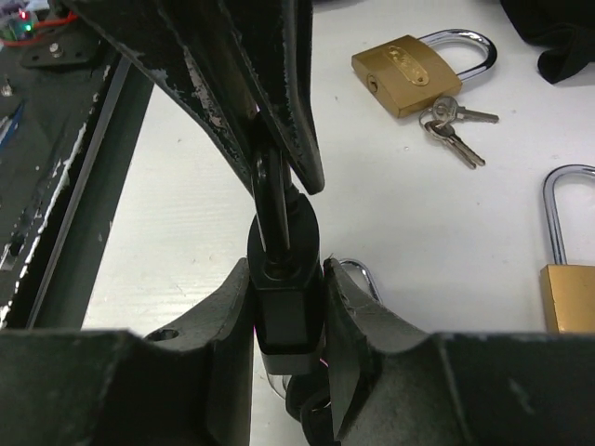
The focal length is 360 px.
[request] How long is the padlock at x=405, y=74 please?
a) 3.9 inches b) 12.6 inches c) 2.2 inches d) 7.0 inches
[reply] a)
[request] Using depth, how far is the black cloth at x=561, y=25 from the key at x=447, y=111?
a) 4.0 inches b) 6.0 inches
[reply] a)
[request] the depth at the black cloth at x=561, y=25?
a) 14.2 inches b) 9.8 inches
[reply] b)
